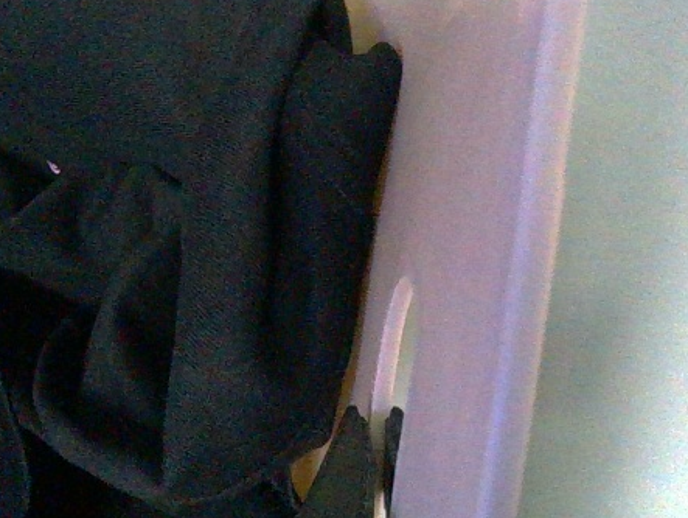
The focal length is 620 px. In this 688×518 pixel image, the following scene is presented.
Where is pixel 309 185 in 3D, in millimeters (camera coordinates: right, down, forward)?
(-7, -15, 128)

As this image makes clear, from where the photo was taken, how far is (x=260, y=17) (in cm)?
14.9

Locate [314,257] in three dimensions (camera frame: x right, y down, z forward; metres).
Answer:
(-0.006, 0.000, 0.124)

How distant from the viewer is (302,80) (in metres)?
0.136

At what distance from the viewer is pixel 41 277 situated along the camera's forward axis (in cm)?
21.3

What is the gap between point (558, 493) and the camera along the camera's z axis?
27.4cm

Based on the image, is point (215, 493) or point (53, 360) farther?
point (53, 360)

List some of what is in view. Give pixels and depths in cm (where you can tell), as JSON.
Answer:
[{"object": "slot handle", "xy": [392, 343], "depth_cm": 9.9}, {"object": "wall", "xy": [494, 217]}, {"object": "folded garment", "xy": [44, 217], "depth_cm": 20.8}]

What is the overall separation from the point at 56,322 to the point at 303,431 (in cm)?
13.3

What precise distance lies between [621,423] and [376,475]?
22.6cm

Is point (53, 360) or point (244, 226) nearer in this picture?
point (244, 226)

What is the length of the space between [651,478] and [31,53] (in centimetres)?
29.4

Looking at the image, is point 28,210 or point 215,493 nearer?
point 215,493

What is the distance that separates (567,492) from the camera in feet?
0.900

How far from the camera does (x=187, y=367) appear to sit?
0.116 metres

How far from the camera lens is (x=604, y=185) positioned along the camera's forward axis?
277 mm

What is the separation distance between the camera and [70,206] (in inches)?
8.39

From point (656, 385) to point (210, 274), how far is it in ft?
0.760
